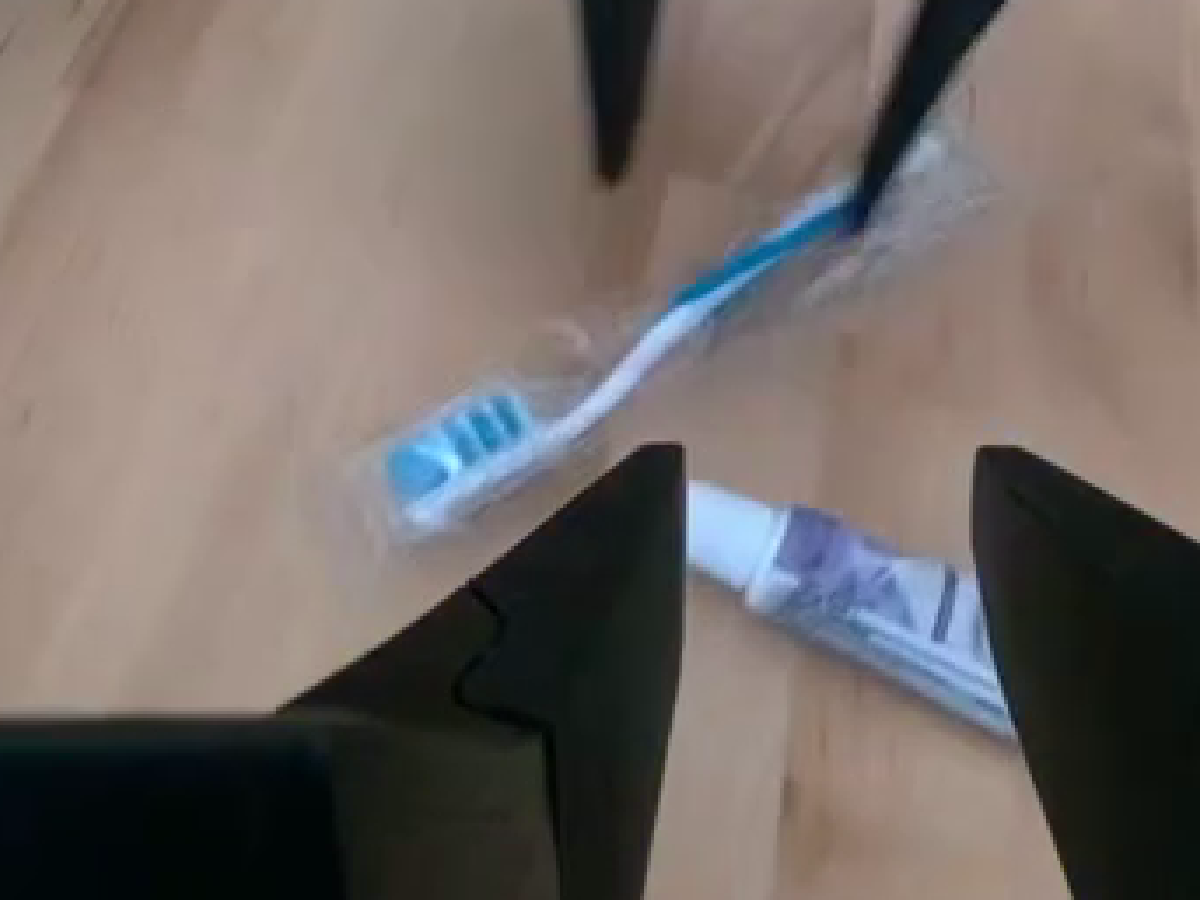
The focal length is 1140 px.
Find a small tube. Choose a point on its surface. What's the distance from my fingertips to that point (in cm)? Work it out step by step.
Where the fingertips would meet: at (838, 506), depth ≈ 11.0 cm
Small tube: at (883, 607), depth ≈ 21.4 cm
Ahead = object depth − fingertip depth = 21.4 − 11.0 = 10.4 cm
Right of the fingertips ≈ 1.8 cm
Down from the fingertips ≈ 3.7 cm
Total distance = √(ahead² + right² + down²) = √(10.4² + 1.8² + 3.7²) = 11.2 cm
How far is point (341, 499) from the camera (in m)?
0.226
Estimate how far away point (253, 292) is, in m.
0.244
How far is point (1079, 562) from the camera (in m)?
0.080
